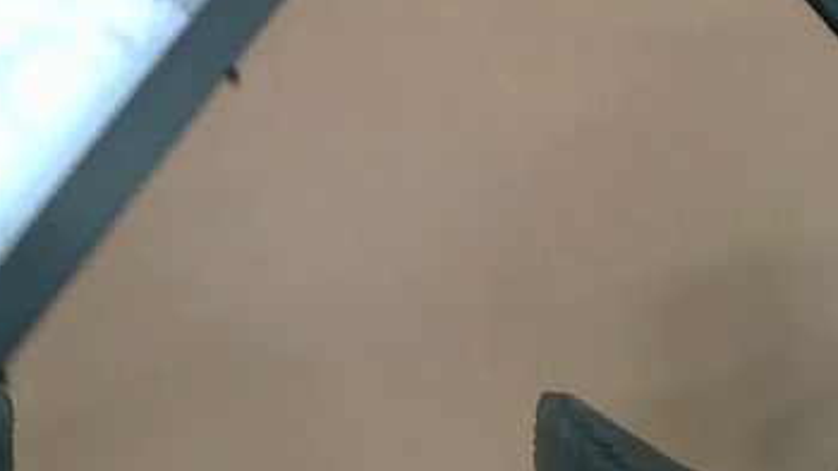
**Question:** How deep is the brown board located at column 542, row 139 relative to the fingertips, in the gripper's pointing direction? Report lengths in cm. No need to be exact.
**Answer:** Approx. 19 cm.

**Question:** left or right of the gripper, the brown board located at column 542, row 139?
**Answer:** I'm going with right.

